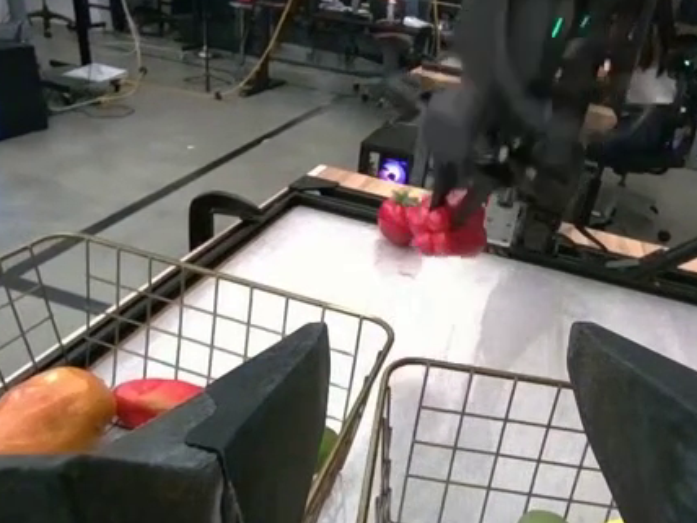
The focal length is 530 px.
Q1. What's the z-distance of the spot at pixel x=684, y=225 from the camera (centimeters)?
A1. 306.7

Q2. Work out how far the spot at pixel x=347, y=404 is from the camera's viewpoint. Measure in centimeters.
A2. 44.3

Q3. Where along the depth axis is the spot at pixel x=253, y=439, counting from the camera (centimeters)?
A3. 6.7

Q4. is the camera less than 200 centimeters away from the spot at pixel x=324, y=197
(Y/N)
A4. Y

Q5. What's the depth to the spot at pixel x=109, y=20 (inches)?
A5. 203.8

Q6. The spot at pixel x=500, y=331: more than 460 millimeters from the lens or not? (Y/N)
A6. Y

